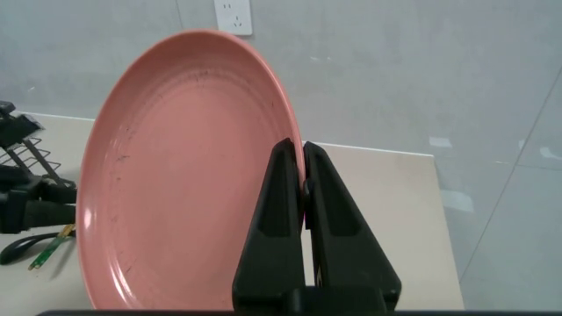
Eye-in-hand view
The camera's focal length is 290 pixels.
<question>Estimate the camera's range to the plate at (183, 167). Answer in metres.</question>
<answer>0.174 m.</answer>
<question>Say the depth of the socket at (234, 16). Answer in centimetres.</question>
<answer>59.7 cm.</answer>
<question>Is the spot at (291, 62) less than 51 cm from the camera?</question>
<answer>No.</answer>
